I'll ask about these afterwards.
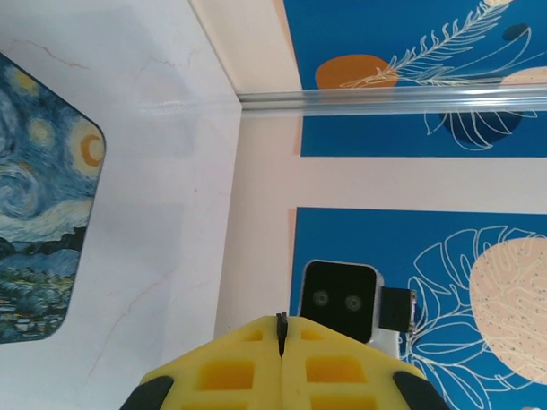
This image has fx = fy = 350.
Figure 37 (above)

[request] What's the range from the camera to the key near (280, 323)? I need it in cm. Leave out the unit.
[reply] 8.4
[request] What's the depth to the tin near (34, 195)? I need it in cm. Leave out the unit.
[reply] 17.9
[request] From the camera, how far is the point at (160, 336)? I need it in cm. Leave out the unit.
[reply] 45.2
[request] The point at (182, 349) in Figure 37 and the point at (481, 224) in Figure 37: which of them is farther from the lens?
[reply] point at (481, 224) in Figure 37
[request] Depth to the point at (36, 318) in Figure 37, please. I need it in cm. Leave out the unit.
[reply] 18.1
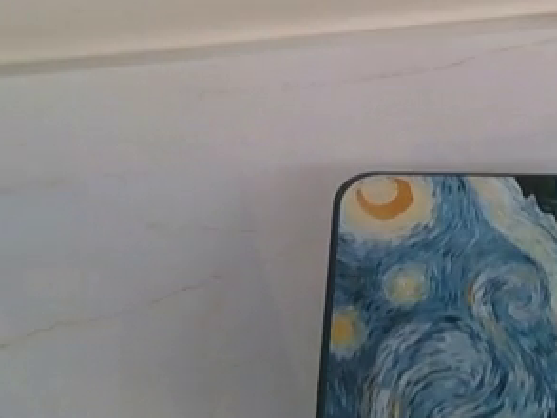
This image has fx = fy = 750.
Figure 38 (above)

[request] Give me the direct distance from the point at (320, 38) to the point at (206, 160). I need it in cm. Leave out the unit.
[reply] 11.3
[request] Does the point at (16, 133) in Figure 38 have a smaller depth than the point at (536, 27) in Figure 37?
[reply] yep
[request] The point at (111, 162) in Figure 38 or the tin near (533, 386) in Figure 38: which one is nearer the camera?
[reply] tin near (533, 386) in Figure 38
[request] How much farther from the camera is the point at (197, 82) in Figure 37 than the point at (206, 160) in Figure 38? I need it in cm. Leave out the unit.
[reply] 15.4
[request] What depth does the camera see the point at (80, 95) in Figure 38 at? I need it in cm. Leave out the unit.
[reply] 43.0
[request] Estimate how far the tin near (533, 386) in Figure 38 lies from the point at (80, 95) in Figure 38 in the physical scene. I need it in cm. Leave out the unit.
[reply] 30.7
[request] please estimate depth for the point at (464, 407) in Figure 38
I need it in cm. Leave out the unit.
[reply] 21.3
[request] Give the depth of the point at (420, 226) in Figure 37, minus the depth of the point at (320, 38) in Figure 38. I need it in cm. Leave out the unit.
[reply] 22.8
